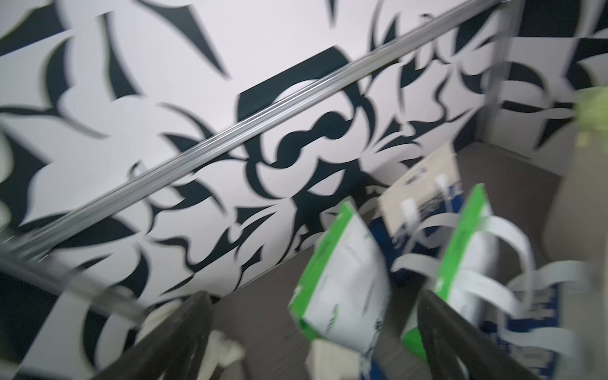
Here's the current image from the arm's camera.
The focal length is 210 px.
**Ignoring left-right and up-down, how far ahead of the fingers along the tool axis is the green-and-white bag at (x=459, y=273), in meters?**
Approximately 0.135m.

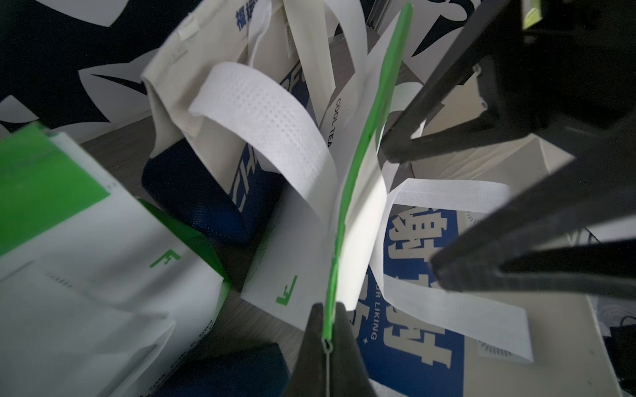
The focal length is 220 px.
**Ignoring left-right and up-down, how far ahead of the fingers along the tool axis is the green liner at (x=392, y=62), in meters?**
Approximately 0.079m.

